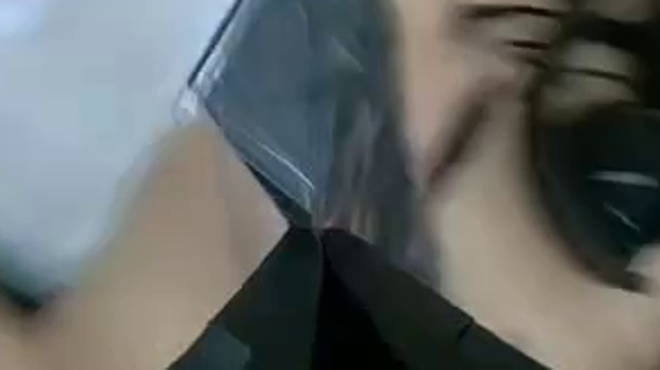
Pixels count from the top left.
From where this photo was taken, how far away is pixel (30, 98)?
Options: 28 centimeters | 16 centimeters
=> 28 centimeters
From where this photo was taken, how far away is pixel (134, 183)?
Options: 29 centimeters | 7 centimeters | 18 centimeters | 12 centimeters
=> 29 centimeters
From where this photo was taken, how far away is pixel (333, 278)?
Options: 19 centimeters | 6 centimeters | 13 centimeters | 9 centimeters
=> 9 centimeters
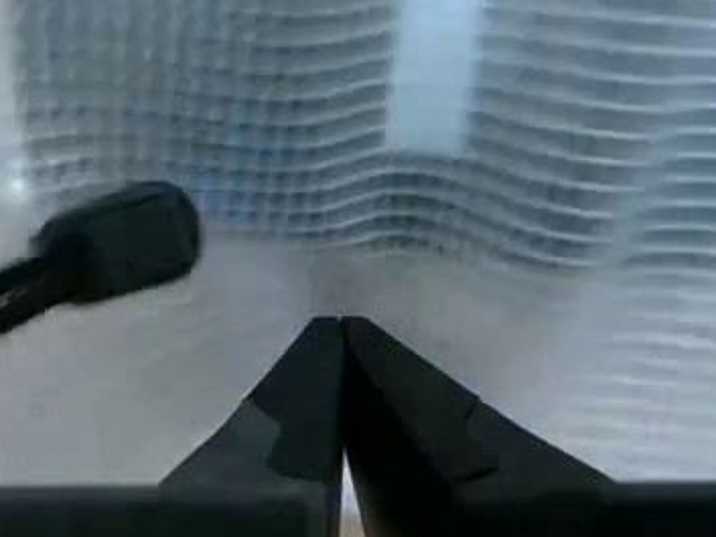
From where this photo was taken, how far away is pixel (323, 353)?
Options: 9 centimeters | 14 centimeters | 24 centimeters
=> 9 centimeters
From where this photo was taken, how far away is pixel (512, 130)?
Options: 7 centimeters | 12 centimeters
=> 12 centimeters
From where this photo was taken, how far away is pixel (347, 511)?
Options: 13 centimeters | 20 centimeters
=> 13 centimeters
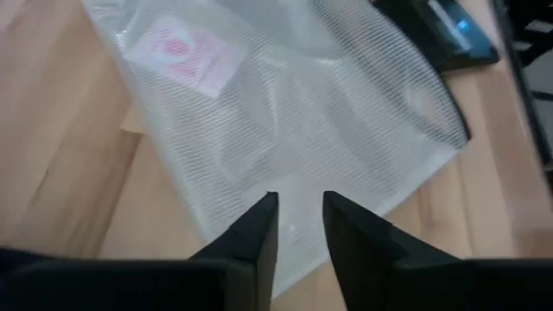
From where this photo was taken, how far away is pixel (40, 235)?
Options: 36 centimeters | 19 centimeters
=> 19 centimeters
From where this photo was taken, how far away is pixel (289, 146)?
Options: 13 centimeters | 25 centimeters
=> 25 centimeters
From where this photo was taken, how far away is pixel (187, 103)?
Options: 25 centimeters | 51 centimeters | 13 centimeters
=> 25 centimeters
